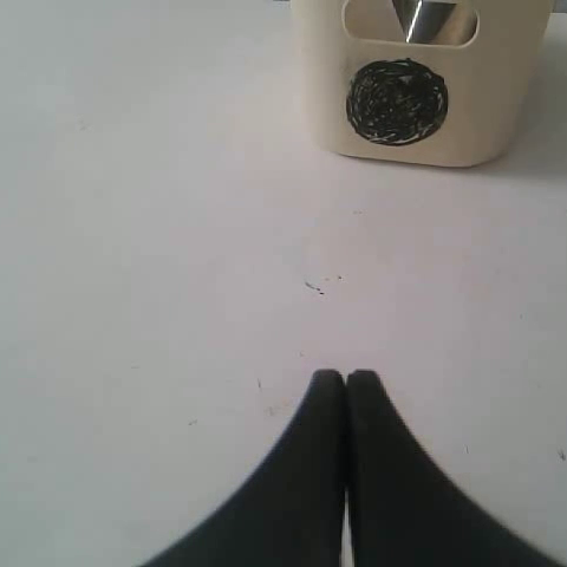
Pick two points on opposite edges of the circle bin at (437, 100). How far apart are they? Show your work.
Real size ≈ 14.8 cm
Opposite edges: (305, 83), (528, 83)
Size in pixels = 528 - 305 = 223 px
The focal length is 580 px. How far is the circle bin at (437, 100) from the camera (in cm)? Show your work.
Depth = focal length · real size / size in pixels = 580 · 14.8 / 223 = 38.5 cm
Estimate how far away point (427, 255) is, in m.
0.36
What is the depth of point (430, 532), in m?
0.07
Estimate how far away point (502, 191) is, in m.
0.41
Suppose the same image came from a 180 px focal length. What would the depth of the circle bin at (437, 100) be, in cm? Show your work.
Depth = focal length · real size / size in pixels = 180 · 14.8 / 223 = 11.9 cm
